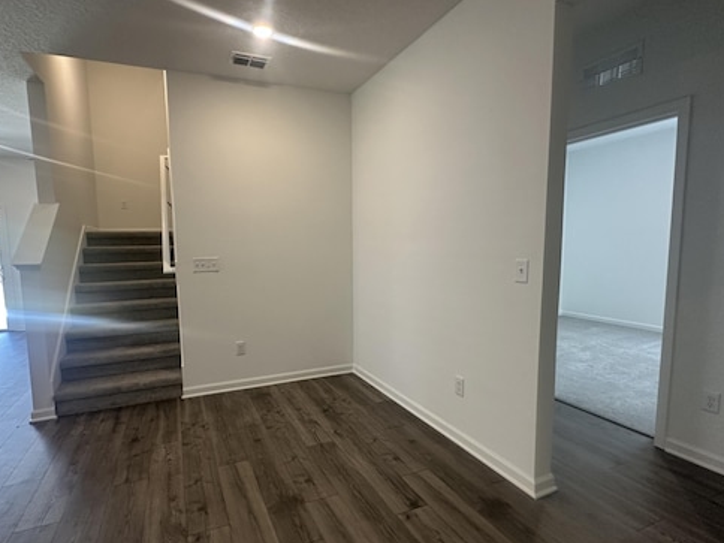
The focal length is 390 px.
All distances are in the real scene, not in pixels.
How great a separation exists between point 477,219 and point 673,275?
1.23 meters

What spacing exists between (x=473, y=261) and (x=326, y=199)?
174cm

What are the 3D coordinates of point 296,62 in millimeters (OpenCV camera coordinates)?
(-515, -1595, 2988)

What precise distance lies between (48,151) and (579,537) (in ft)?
14.5

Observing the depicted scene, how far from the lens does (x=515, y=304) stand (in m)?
2.16

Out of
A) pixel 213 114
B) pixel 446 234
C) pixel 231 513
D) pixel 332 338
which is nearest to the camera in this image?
pixel 231 513

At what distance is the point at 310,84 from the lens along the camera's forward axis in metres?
3.45

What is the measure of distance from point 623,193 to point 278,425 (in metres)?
6.16

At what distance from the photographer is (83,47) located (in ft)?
8.34

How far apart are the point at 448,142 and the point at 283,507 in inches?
92.1

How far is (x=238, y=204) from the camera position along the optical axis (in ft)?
10.9

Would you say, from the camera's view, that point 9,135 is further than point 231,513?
Yes

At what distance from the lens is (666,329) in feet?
8.53

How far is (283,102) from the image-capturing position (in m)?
3.43

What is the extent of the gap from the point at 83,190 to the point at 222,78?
2290mm

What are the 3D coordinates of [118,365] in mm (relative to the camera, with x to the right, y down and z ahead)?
(-2156, 832, 3198)

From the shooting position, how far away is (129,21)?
231 centimetres

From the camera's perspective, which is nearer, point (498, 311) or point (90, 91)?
point (498, 311)

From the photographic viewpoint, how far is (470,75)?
2.40 meters

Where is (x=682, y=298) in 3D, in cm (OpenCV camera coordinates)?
(188, 17, 250)

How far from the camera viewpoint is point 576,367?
164 inches

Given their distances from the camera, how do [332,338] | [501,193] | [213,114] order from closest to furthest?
[501,193] < [213,114] < [332,338]
